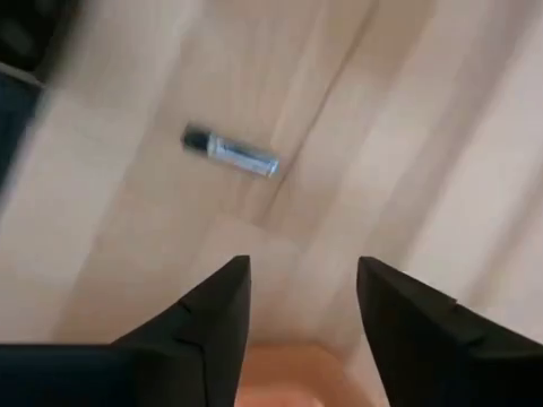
how far apart the lone battery near (x=231, y=153) and the spot at pixel (x=267, y=127)
(in centimetres) Number only.
1.9

How much distance separates the camera from the lone battery near (x=231, y=153)? (in centimetres) Number only.
15.6

i need the depth for the spot at pixel (x=96, y=242)
(in centimetres) Number only.
15.5

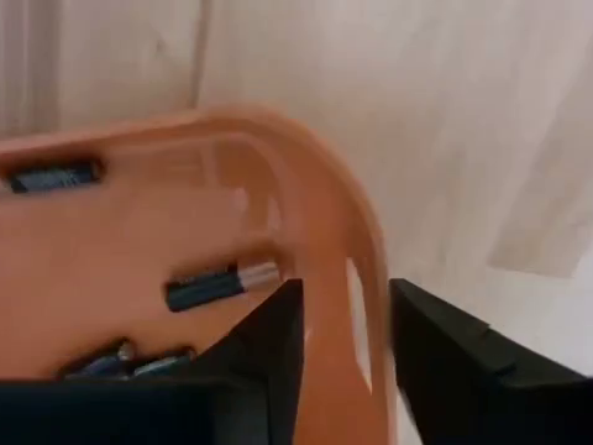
how far apart the spot at pixel (x=25, y=182) and the orange tray near (x=62, y=265)
(in centimetres) Number only.
3.3

How much distance separates the camera from the orange tray near (x=62, y=265)? (in centimetres) Number only.
15.2

i need the depth for the spot at pixel (x=94, y=308)
(in centimetres) Number only.
16.0

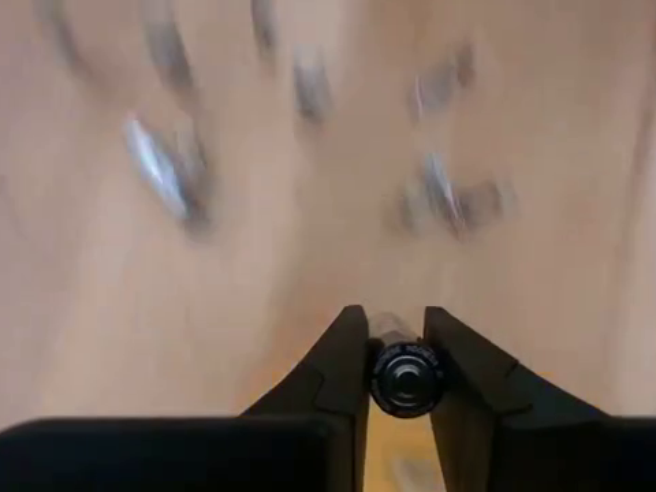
how far apart the spot at pixel (x=295, y=269) and the battery near (x=403, y=379)
(in centimetres) Number only.
16.0

How much distance separates the camera from the battery near (x=403, y=379)? (in centimetres) Number only.
8.0

i need the depth for the spot at pixel (x=330, y=204)
(in centimetres) Number only.
24.1

